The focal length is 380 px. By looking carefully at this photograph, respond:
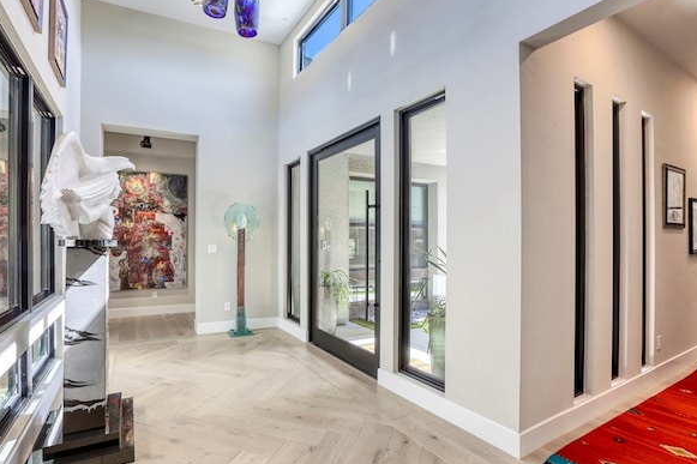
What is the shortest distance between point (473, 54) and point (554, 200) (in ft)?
3.58

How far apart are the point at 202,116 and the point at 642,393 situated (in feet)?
18.6

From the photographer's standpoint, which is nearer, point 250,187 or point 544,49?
point 544,49

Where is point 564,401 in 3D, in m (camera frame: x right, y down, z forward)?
(1.40, 1.10, 2.52)

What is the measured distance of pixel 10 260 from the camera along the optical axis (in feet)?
7.93

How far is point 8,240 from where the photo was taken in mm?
2399

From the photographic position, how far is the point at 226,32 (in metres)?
5.39

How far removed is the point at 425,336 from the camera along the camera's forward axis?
3154mm

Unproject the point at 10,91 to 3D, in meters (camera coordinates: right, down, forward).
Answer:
(-2.15, -0.89, 2.38)

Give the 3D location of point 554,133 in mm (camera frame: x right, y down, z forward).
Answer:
(1307, -624, 2459)

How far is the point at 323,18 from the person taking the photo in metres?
4.80

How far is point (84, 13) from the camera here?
4.60 metres

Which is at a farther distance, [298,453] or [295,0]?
[295,0]

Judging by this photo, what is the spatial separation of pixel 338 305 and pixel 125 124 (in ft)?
11.5

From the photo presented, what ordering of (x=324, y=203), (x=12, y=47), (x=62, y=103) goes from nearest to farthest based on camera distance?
(x=12, y=47) < (x=62, y=103) < (x=324, y=203)

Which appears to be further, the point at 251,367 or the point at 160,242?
the point at 160,242

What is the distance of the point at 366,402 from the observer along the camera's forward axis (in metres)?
3.00

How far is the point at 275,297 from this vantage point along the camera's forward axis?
567cm

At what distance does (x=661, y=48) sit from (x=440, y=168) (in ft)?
8.25

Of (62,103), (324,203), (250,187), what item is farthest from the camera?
(250,187)

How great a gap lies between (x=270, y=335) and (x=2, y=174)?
11.4ft

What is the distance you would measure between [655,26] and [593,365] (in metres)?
2.79

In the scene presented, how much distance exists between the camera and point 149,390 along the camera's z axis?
10.4 feet
